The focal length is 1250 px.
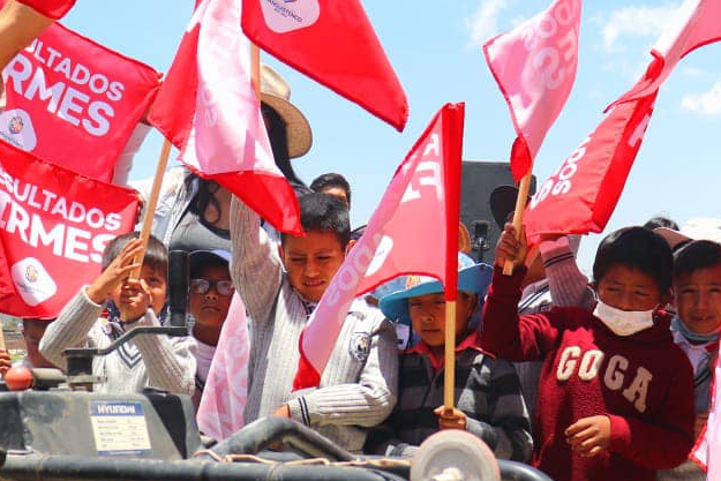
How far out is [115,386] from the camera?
530cm

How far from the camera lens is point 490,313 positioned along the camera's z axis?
15.5 ft

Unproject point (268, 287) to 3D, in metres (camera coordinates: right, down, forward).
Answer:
(-0.36, 0.18, 4.84)

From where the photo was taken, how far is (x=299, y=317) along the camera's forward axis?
4.82m

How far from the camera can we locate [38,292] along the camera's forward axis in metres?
5.53

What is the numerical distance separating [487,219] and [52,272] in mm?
3582

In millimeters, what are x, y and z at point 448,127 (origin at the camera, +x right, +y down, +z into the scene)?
(290, -372, 4133)

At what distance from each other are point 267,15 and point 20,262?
1.61 m

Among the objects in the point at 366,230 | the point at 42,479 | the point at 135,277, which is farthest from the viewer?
the point at 135,277

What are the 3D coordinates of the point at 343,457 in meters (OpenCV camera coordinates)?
(-0.04, 0.48, 2.75)

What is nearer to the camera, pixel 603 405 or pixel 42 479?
pixel 42 479

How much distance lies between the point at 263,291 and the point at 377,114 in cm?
83

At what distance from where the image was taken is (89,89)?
19.9ft

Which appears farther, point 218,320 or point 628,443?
point 218,320

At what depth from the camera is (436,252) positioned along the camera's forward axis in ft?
13.3

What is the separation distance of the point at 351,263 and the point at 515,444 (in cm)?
99

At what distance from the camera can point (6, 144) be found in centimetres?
559

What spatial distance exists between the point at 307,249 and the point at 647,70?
1.50m

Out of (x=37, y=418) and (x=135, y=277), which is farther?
(x=135, y=277)

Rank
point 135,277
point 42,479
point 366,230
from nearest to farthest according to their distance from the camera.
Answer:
1. point 42,479
2. point 366,230
3. point 135,277

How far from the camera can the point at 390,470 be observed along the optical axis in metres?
2.45

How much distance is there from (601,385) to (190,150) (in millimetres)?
1987

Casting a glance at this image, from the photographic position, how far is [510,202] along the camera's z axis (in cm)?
743
